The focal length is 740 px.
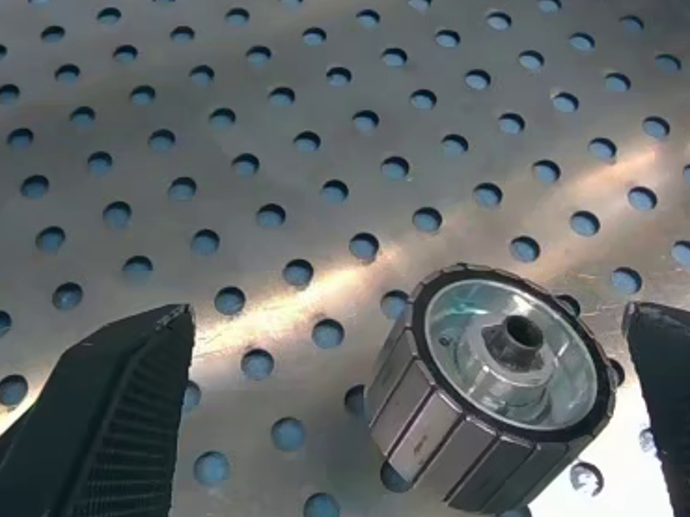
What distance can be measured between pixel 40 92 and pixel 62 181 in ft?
0.106

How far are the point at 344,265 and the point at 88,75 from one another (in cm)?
9.2

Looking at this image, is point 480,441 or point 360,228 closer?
point 480,441

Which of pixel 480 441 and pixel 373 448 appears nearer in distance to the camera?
pixel 480 441

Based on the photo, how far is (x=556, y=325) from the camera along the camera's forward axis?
133 mm

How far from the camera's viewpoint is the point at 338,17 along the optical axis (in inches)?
8.34

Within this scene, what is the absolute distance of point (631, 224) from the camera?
181 millimetres

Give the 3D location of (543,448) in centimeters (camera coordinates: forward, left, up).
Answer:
(12.1, -3.2, -3.1)

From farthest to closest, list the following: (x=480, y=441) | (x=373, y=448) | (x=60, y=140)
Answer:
(x=60, y=140) → (x=373, y=448) → (x=480, y=441)

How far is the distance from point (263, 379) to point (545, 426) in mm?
62

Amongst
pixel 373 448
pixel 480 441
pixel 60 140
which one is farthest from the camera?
pixel 60 140

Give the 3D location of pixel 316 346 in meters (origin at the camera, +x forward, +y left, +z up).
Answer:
(0.163, 0.006, -0.019)

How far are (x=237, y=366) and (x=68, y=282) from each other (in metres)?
0.045

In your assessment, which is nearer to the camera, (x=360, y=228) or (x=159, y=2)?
(x=360, y=228)

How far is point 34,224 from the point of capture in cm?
17.5

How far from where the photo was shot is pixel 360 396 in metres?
0.157

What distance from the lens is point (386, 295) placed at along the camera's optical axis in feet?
0.558

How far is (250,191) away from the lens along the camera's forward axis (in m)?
0.181

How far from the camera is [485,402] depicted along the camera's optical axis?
0.406 ft

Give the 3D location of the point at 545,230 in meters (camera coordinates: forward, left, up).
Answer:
(0.179, -0.048, 0.007)

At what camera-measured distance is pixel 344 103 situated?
19.6cm

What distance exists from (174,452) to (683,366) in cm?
6.4

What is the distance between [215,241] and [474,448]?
0.083 m
